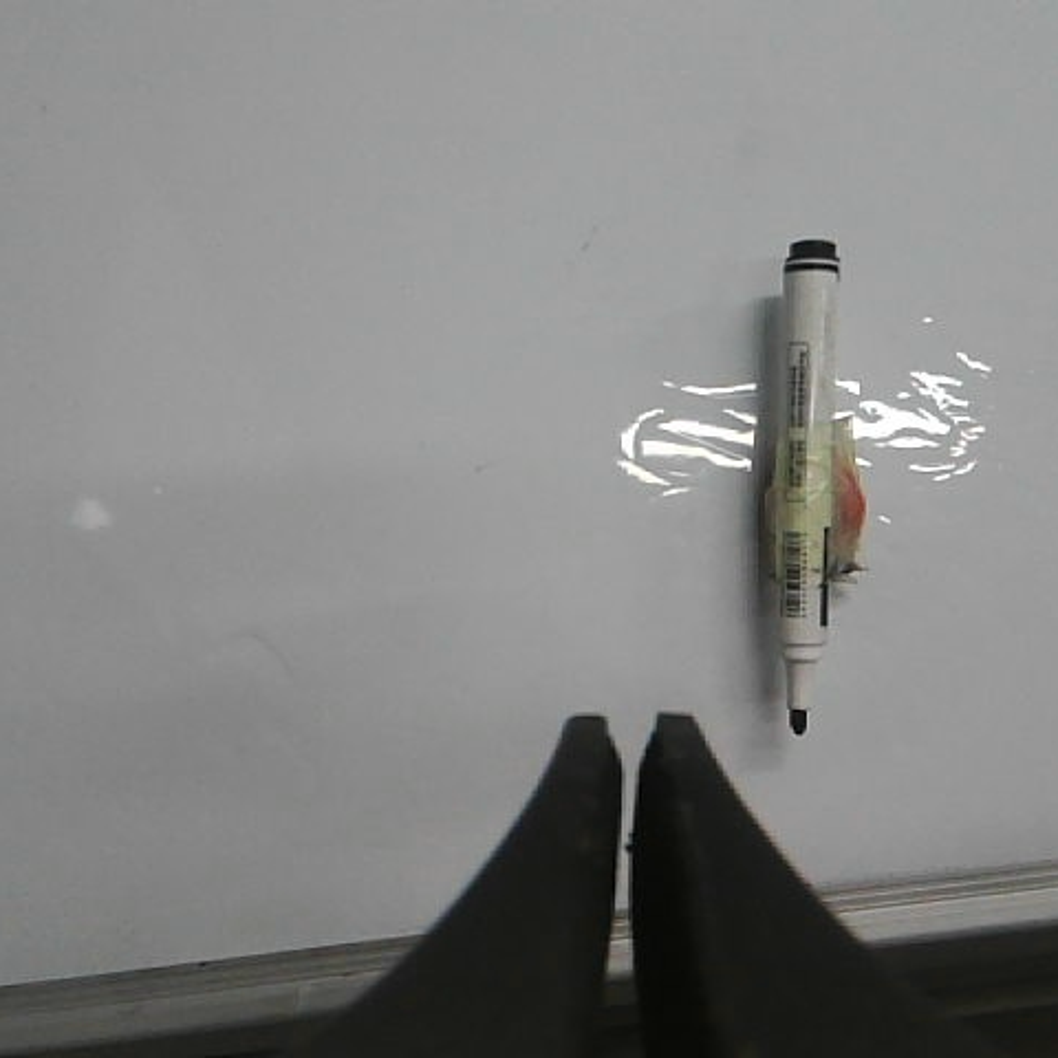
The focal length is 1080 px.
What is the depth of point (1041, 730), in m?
0.335
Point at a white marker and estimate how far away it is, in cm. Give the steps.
Pixel: (801, 486)
Endpoints: (798, 732), (808, 241)
Size in pixels = √((808 - 798)² + (732 - 241)²) = 491 px
Actual size ≈ 13.9 cm
Distance from the camera = focal length · actual size / size in pixels = 1080 · 13.9 / 491 = 30.6 cm
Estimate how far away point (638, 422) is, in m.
0.321
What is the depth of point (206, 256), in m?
0.309
